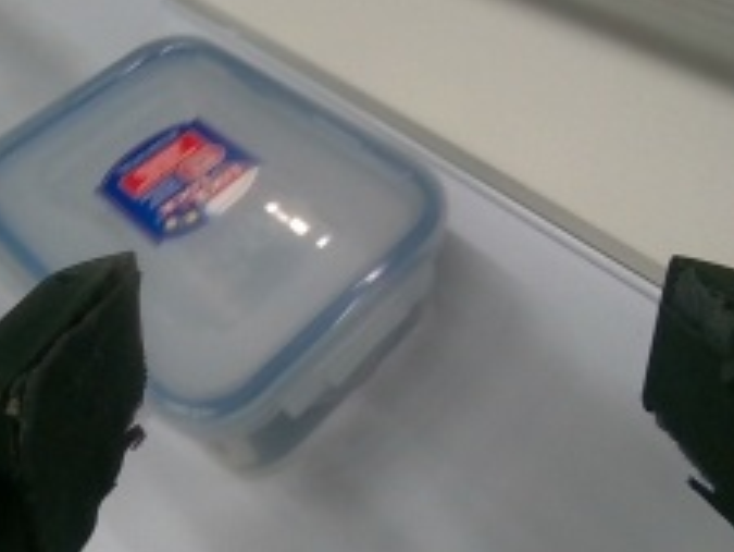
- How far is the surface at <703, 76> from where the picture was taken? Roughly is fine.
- 0.25 m
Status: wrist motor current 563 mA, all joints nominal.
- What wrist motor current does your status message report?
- 563 mA
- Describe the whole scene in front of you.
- I see a see-through plastic container with rounded corners resting on a whitish surface, with a blue, red and white label on top. Two dark, worn-looking gripper fingers come in from the left and right edges. Behind the container, a cream-coloured area runs along the upper right, and the image is slightly blurry.
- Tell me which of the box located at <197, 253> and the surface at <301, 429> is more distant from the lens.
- The surface at <301, 429>
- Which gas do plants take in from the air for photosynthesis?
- Carbon dioxide
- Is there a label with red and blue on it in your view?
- Yes, there is a red and blue label in view.
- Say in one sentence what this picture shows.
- A clear plastic container with a blue-tinted rim and a colourful label on its lid sits on a pale surface, with the dark tips of my gripper at the sides.
